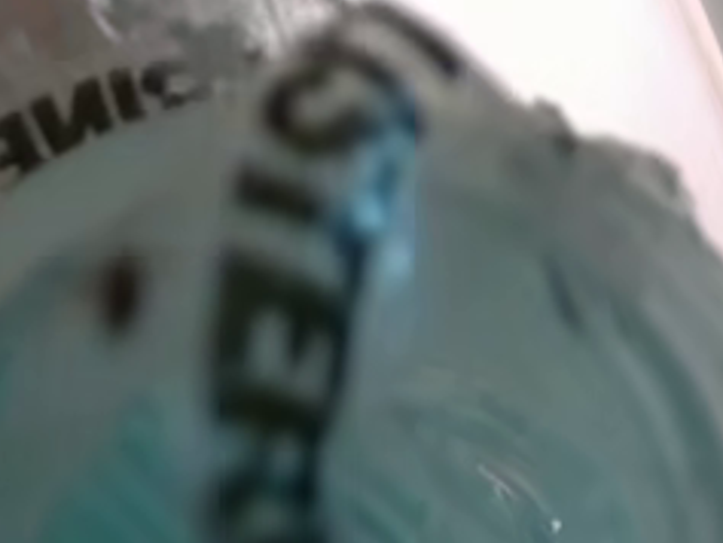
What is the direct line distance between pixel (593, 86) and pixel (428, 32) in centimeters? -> Approximately 10.2 cm
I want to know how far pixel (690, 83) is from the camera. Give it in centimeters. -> Approximately 55.0 cm
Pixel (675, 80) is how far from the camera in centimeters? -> Approximately 55.0 cm
